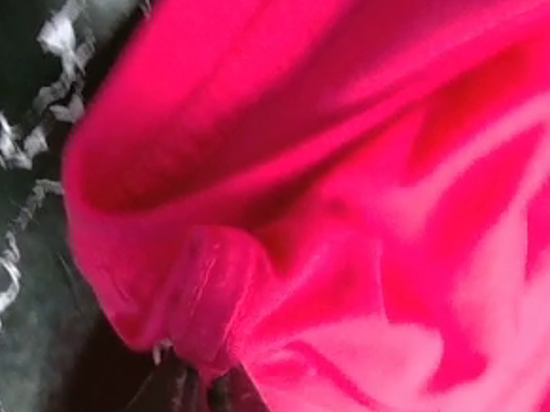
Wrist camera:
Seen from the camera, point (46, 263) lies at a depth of 15.0 centimeters.
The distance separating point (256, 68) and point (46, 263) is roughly 5.9 centimeters.
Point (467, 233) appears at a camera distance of 17.1 centimeters.
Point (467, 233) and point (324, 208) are 3.8 centimeters apart.
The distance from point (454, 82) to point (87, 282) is 8.7 centimeters.
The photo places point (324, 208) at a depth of 15.4 centimeters.
